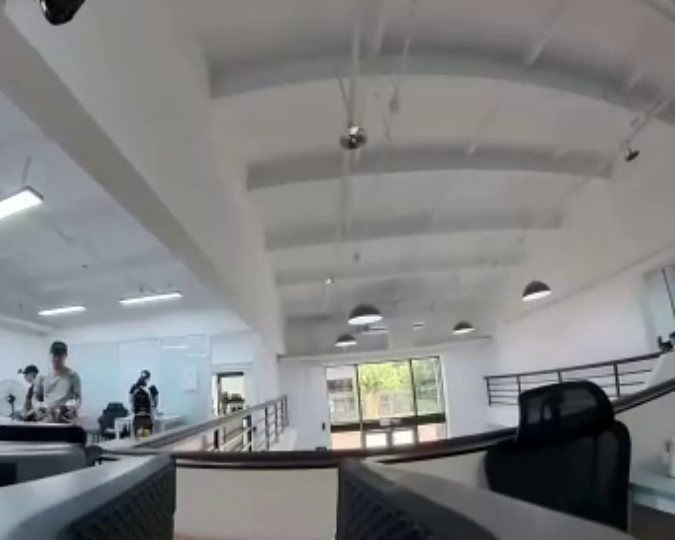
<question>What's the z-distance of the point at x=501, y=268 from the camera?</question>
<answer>Approx. 650cm.</answer>
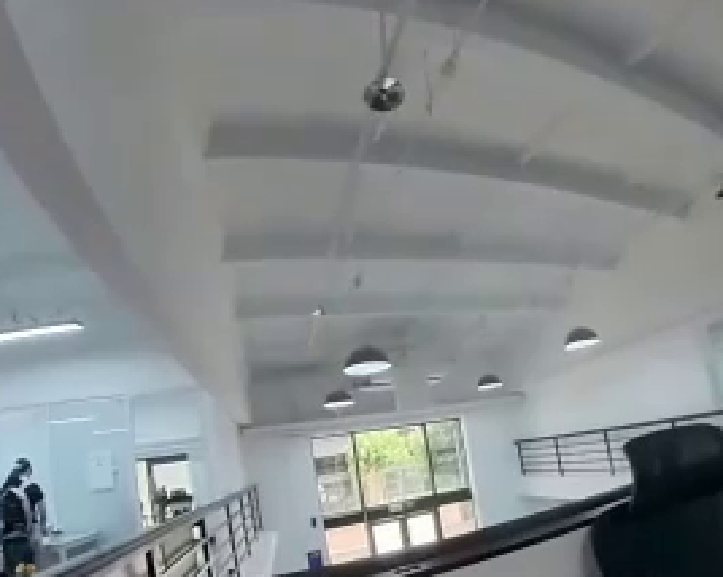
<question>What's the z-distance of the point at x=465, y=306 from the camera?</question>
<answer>Approx. 612cm.</answer>
